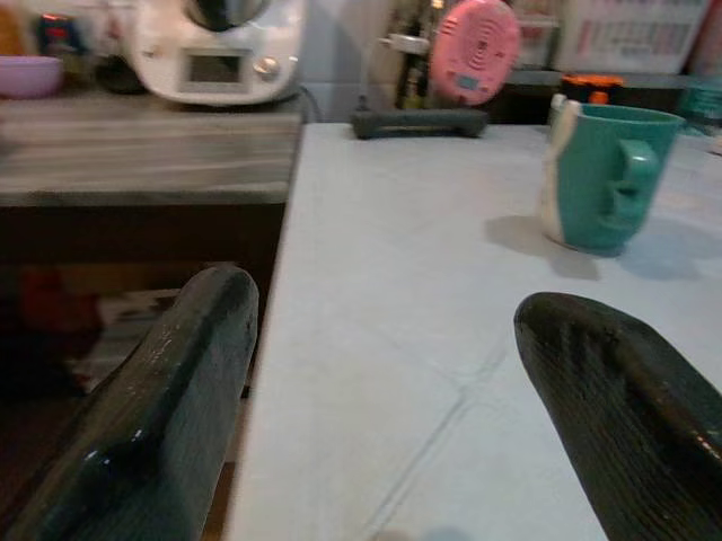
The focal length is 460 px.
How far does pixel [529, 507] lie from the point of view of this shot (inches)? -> 6.1 in
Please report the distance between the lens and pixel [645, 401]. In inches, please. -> 2.5 in
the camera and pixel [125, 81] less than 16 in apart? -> no
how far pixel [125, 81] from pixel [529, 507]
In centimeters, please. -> 100.6 cm
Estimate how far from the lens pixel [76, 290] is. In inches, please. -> 38.7 in
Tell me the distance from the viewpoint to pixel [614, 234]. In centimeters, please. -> 31.0 cm
